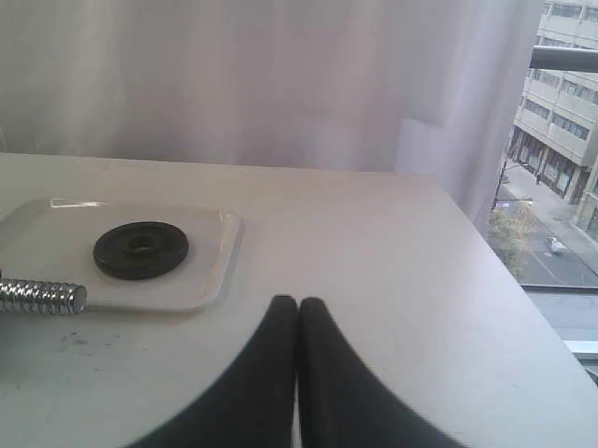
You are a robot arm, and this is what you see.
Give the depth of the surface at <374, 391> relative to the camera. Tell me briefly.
Somewhere near 7.5 cm.
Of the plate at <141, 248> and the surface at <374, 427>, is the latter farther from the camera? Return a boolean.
false
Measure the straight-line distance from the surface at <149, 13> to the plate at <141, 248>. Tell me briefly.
The distance is about 39.7 cm.
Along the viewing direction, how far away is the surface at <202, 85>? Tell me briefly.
74.4 cm.
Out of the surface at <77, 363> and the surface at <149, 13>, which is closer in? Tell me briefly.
That's the surface at <77, 363>.
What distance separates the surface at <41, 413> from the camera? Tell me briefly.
32.0 cm from the camera.
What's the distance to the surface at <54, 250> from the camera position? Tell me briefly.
Its depth is about 49.7 cm.
